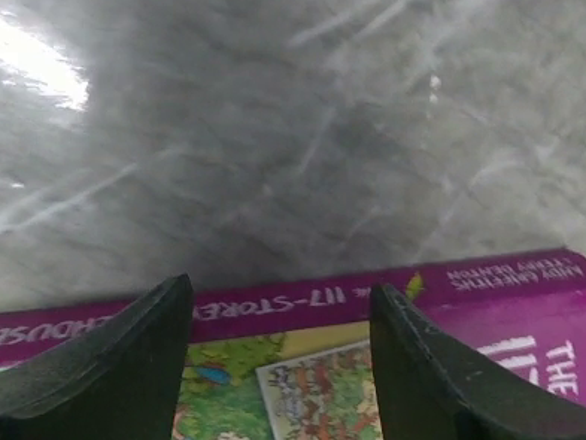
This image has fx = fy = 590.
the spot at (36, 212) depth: 15 cm
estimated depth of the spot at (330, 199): 16 cm
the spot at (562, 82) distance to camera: 16 cm
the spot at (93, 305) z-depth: 16 cm
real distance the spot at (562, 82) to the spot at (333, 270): 8 cm
